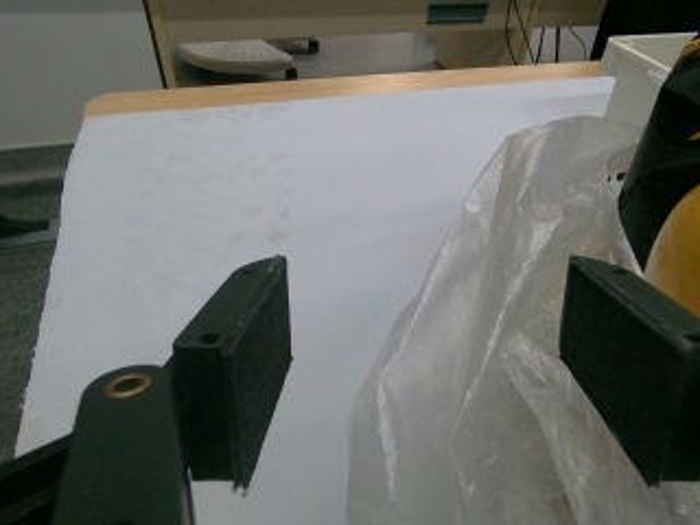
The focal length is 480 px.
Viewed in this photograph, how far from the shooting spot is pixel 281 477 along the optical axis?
0.19 m

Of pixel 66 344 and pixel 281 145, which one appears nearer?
pixel 66 344

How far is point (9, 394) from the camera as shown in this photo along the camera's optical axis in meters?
0.88

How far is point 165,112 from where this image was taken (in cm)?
40.0

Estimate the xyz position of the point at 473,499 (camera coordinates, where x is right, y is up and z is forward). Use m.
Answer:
(0.042, -0.082, 0.160)

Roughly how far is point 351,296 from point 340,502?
0.11 meters

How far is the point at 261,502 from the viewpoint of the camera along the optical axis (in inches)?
7.10

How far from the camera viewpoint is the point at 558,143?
172 millimetres

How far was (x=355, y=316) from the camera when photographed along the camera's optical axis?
24.9cm

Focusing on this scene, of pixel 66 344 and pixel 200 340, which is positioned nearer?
pixel 200 340

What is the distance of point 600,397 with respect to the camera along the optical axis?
0.08 meters

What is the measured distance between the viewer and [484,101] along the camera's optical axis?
0.45 meters

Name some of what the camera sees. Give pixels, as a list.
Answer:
- clear plastic bag (482, 362)

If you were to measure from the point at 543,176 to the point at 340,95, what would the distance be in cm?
33.4

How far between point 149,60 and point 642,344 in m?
1.46

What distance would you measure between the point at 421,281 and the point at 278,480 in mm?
130

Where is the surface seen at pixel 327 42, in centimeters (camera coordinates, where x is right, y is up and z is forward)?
(-10.3, 100.5, 217.5)

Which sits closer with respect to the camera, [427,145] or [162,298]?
[162,298]
